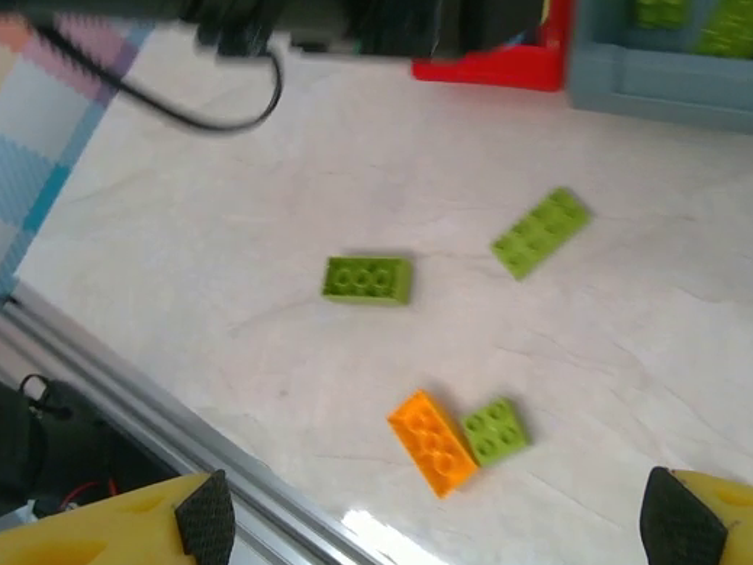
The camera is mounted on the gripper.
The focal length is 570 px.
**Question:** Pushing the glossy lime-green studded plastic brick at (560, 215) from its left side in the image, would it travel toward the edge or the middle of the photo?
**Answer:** the edge

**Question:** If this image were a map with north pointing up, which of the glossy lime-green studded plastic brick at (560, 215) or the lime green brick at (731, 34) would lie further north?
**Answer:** the lime green brick

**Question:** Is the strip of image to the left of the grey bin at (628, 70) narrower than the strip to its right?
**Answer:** no

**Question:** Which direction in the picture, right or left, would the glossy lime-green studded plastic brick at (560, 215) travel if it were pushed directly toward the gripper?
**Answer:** left

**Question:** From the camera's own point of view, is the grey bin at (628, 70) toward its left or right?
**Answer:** right

